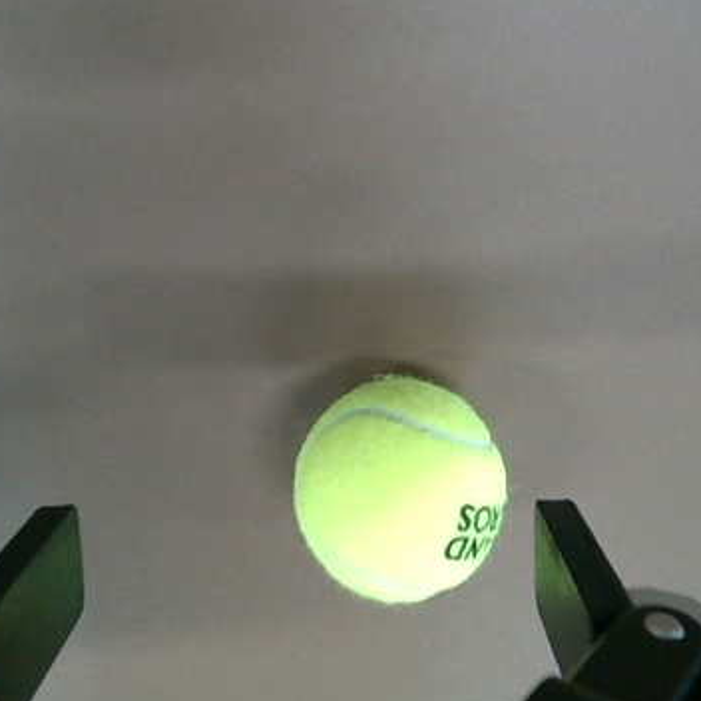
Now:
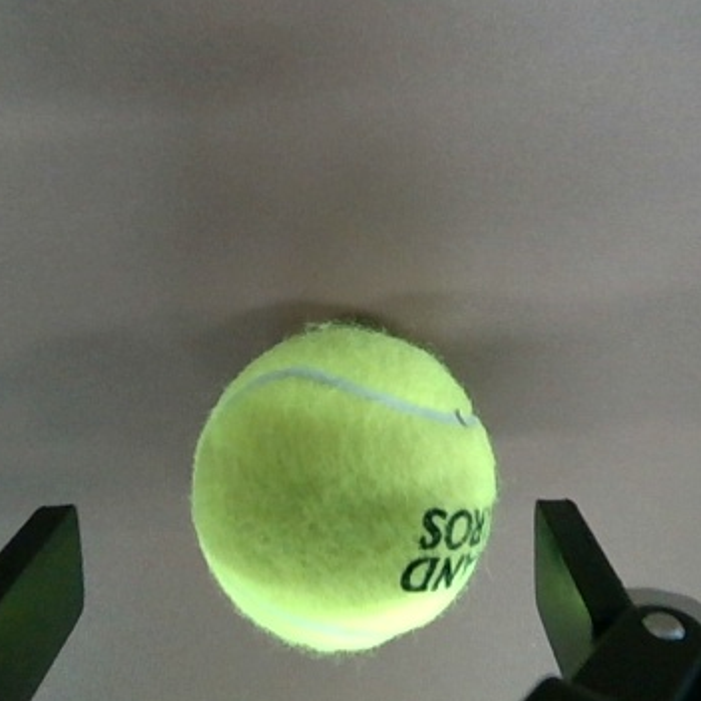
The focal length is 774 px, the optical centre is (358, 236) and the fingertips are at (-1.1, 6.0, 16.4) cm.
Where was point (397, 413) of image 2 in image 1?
[442, 440]
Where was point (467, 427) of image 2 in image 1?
[488, 450]
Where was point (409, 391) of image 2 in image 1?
[450, 424]
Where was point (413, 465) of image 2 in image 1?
[453, 476]
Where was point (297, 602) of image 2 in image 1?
[370, 568]
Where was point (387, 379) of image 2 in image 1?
[435, 416]
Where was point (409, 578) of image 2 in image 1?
[449, 550]
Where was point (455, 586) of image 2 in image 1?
[479, 557]
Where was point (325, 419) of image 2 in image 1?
[395, 444]
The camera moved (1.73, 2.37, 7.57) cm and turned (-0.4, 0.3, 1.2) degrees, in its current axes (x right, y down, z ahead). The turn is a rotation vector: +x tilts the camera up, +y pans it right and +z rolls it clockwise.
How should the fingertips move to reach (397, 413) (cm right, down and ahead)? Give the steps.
In image 1: (442, 440)
Lens distortion: small
With the camera's turn undone = (442, 440) rotated by (0.4, -0.3, -1.2) degrees = (442, 432)
Parallax in x = 442 − 397 = 45 px
Pixels from centre = 442 − 358 = 84 px
Depth = (focal length × move right − pixels from centre × move ahead) ÷ parallax = (774 × 1.73 − 84 × 7.57) ÷ 45 = (1339.02 − 635.88) ÷ 45 = 703.14 ÷ 45 = 15.6 cm
Right of the camera = (x − centre x) × depth ÷ focal length = (397 − 358) × 15.6 ÷ 774 = 0.8 cm
Down from the camera = (y − centre y) × depth ÷ focal length = (413 − 236) × 15.6 ÷ 774 = 3.6 cm
From the fingertips = (right, down, depth) − fingertips = (0.8, 3.6, 15.6) − (-1.1, 6.0, 16.4) = (1.9, -2.4, -0.8) cm
If I closed now, would that point be between the fingertips? no
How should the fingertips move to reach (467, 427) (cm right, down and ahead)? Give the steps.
In image 1: (488, 450)
Lens distortion: small
With the camera's turn undone = (488, 450) rotated by (0.4, -0.3, -1.2) degrees = (488, 441)
Parallax in x = 488 − 467 = 21 px
Pixels from centre = 488 − 358 = 130 px
Depth = (focal length × move right − pixels from centre × move ahead) ÷ parallax = (774 × 1.73 − 130 × 7.57) ÷ 21 = (1339.02 − 984.1) ÷ 21 = 354.92 ÷ 21 = 16.9 cm
Right of the camera = (x − centre x) × depth ÷ focal length = (467 − 358) × 16.9 ÷ 774 = 2.4 cm
Down from the camera = (y − centre y) × depth ÷ focal length = (427 − 236) × 16.9 ÷ 774 = 4.2 cm
From the fingertips = (right, down, depth) − fingertips = (2.4, 4.2, 16.9) − (-1.1, 6.0, 16.4) = (3.5, -1.8, 0.5) cm
If I closed now, would that point be between the fingertips? maybe
